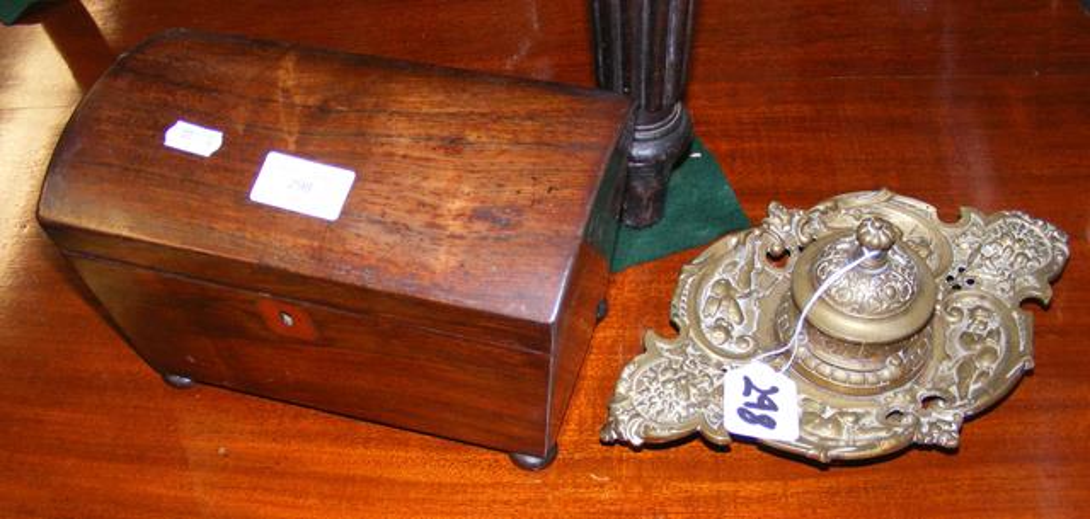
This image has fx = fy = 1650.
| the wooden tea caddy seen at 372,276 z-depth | 0.616 m |
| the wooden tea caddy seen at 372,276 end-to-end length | 0.221 m |
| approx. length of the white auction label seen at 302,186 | 0.036 m |
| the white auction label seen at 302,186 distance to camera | 0.639 m |
